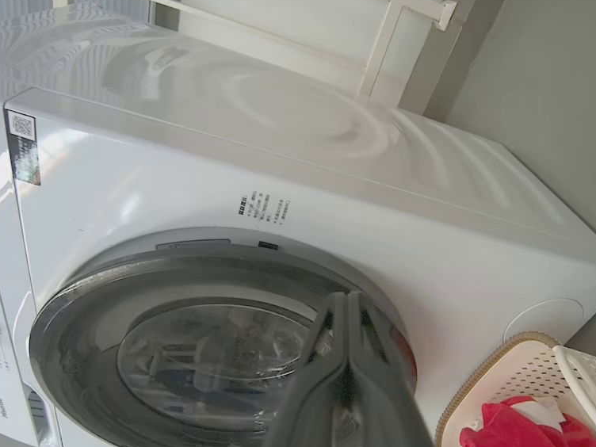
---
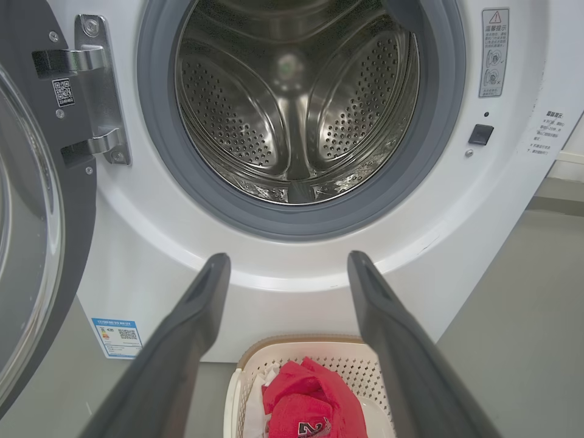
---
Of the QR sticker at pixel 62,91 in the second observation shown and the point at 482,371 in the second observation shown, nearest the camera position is the QR sticker at pixel 62,91 in the second observation shown.
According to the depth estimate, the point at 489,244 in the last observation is 40.3 cm from the camera.
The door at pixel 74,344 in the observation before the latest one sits 46.1 cm from the camera.
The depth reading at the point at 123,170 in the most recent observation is 33.2 cm.
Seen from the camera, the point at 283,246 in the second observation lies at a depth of 40.9 cm.
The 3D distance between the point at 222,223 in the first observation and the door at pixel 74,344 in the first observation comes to 23.4 cm.
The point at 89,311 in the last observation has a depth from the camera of 44.0 cm.
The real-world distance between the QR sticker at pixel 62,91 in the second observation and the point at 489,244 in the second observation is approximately 50.3 cm.
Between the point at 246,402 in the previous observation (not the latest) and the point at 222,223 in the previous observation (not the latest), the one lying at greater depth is the point at 246,402 in the previous observation (not the latest).
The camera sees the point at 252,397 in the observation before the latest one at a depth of 62.4 cm.
